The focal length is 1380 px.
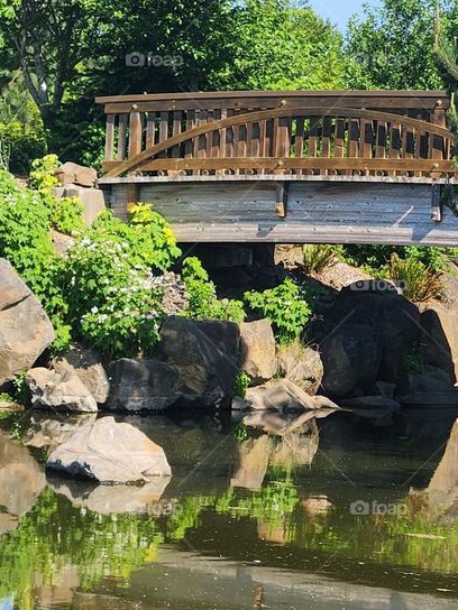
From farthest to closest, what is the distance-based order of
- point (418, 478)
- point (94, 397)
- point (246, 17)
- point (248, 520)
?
point (246, 17), point (94, 397), point (418, 478), point (248, 520)

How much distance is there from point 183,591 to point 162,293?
485 inches

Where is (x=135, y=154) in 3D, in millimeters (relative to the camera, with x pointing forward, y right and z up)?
(23239, -1581, 2550)

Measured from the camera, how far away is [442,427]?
68.2 ft

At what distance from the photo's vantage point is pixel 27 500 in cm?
1295

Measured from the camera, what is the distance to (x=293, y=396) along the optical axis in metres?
21.5

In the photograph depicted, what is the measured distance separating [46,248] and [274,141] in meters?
4.14

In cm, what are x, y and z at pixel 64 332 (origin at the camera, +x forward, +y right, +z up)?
(2080, -248, -42)

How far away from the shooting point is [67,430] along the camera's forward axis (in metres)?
17.9

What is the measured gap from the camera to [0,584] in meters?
9.66

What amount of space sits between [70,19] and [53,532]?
742 inches

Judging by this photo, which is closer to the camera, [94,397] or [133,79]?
[94,397]

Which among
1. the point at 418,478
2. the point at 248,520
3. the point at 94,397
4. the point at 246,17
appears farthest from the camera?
the point at 246,17

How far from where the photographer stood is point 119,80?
27066mm

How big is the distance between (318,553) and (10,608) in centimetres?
316

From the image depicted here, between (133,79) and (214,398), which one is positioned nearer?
(214,398)

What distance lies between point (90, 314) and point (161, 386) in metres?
1.55

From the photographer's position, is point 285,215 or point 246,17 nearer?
point 285,215

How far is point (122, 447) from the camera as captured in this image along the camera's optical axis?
47.8 feet

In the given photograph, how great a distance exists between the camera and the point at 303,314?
2238cm

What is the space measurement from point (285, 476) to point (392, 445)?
139 inches

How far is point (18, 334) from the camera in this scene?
776 inches

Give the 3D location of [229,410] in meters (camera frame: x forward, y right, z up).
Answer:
(20.89, 0.00, -1.58)
